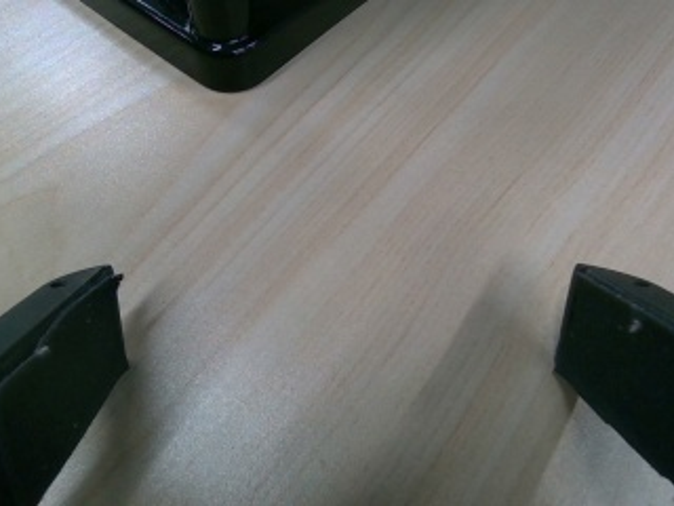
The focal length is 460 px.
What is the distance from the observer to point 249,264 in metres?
0.107

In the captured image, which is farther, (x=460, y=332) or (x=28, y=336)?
(x=460, y=332)

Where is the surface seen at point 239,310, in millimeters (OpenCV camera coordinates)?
(-22, 13, 102)

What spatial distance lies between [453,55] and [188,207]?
0.094m

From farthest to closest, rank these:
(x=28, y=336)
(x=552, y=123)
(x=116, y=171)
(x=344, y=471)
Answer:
1. (x=552, y=123)
2. (x=116, y=171)
3. (x=344, y=471)
4. (x=28, y=336)

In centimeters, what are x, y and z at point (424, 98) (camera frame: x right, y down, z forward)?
(2.5, -4.5, 13.6)

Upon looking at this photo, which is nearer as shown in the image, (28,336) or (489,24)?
(28,336)

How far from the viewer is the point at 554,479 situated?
9.4 centimetres

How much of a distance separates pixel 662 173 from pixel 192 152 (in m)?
0.127

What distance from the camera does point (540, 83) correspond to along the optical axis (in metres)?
0.142

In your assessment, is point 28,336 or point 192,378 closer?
point 28,336

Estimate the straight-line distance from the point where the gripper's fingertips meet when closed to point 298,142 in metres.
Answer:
0.040

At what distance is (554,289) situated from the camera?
0.112 meters

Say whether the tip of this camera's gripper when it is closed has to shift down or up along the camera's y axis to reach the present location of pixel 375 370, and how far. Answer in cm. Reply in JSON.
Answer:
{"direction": "down", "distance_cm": 1.8}

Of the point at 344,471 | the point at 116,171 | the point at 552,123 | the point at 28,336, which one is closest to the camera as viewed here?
the point at 28,336

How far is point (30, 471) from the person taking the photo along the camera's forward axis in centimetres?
5.6

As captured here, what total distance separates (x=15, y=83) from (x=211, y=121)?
0.060m

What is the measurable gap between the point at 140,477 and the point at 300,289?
0.165ft

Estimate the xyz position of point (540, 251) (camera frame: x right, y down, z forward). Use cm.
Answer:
(4.9, 0.0, 11.6)

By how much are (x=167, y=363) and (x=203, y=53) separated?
8.2 centimetres

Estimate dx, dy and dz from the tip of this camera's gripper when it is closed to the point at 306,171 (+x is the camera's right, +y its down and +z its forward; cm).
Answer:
(-0.7, -2.9, 0.7)

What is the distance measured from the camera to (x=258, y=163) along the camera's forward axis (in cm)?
12.0

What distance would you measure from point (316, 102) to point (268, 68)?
0.018 metres

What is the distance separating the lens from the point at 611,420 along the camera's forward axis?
8.1cm

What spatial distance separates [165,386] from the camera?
0.093 meters

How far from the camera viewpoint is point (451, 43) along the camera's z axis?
147 millimetres

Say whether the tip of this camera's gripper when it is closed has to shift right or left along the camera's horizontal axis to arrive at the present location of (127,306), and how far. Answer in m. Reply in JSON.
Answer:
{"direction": "left", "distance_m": 0.047}
